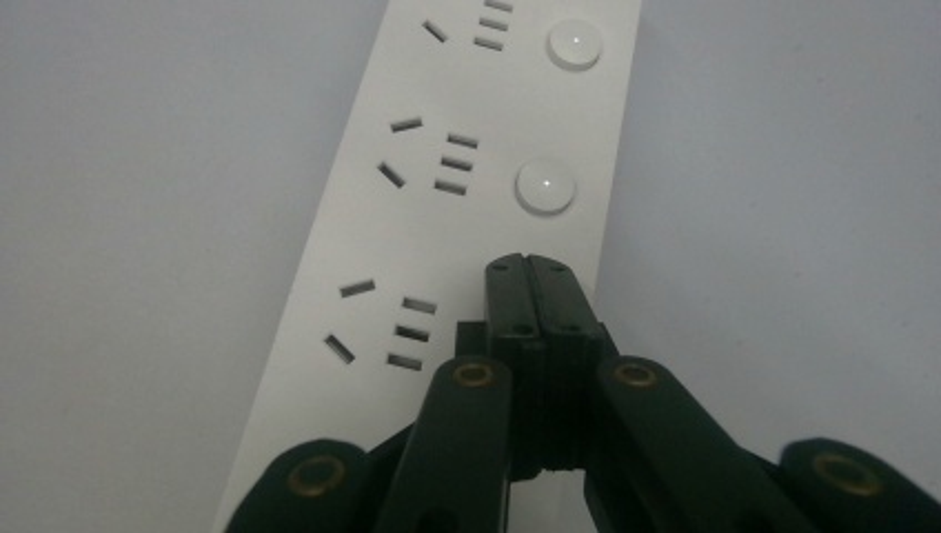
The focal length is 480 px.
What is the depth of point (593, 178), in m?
0.125
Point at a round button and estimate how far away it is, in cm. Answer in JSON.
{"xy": [573, 43], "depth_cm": 13.4}
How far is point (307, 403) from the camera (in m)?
0.104
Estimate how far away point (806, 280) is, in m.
0.157
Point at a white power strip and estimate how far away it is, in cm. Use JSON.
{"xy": [471, 174], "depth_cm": 12.2}
